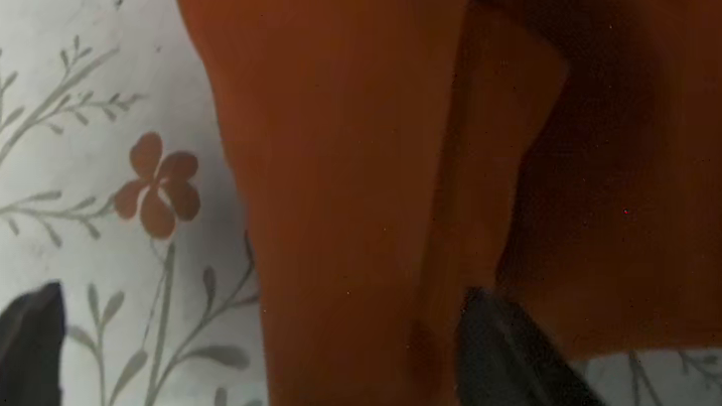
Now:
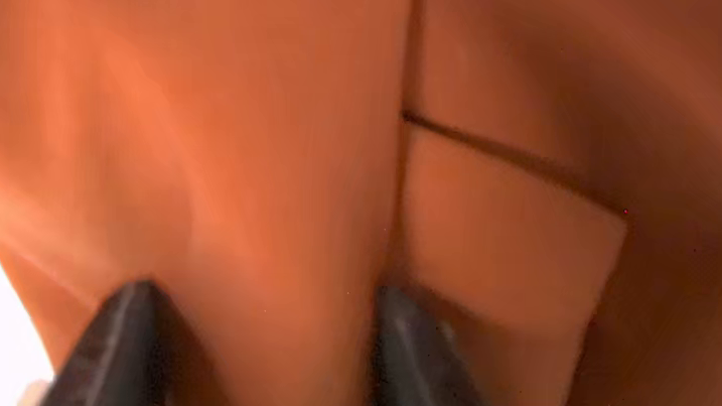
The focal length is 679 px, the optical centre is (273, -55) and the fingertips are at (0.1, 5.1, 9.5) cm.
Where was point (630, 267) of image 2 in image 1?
[571, 92]
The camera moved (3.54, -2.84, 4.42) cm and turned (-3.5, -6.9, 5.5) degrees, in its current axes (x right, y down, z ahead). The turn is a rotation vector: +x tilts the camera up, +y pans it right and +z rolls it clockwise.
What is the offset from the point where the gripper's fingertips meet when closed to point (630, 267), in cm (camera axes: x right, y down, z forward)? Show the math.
Match in image 1: (571, 92)
Lens distortion: small
Corrected for the turn = (571, 92) rotated by (3.5, 6.9, -5.5) degrees = (682, 22)
Shift in y = 22 - 267 = -245 px
Pixels from centre = 22 - (-55) = 77 px
Depth = (focal length * move down - pixels from centre * move ahead) / shift = (679 * (-2.84) - 77 * 4.42) / (-245) = (-1928.36 - 340.34) / (-245) = -2268.7 / (-245) = 9.3 cm
Right of the camera ≈ 4.9 cm
Down from the camera ≈ 4.1 cm
Offset = (right, down, depth) - fingertips = (4.9, 4.1, 9.3) - (0.1, 5.1, 9.5) = (4.8, -1.0, -0.2) cm
Between the fingers? maybe
